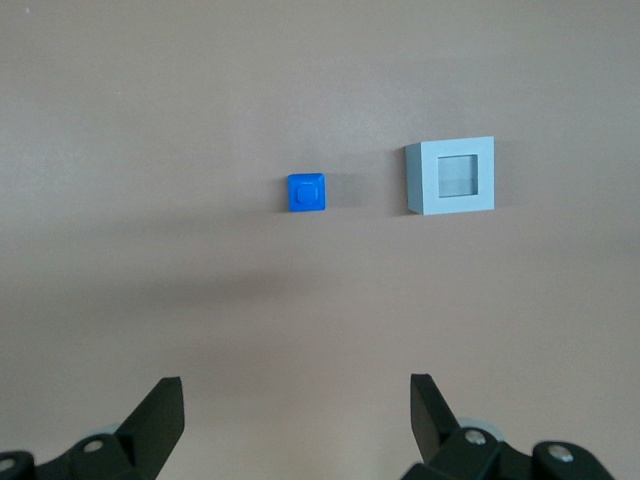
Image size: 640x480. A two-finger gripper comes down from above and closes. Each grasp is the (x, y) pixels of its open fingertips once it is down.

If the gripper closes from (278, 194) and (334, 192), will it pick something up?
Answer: Yes

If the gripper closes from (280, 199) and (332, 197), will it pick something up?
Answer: Yes

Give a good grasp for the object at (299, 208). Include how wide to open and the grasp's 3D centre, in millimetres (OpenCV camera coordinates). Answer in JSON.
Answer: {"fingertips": [[280, 193], [332, 192]], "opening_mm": 66, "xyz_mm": [-23, -62, 499]}

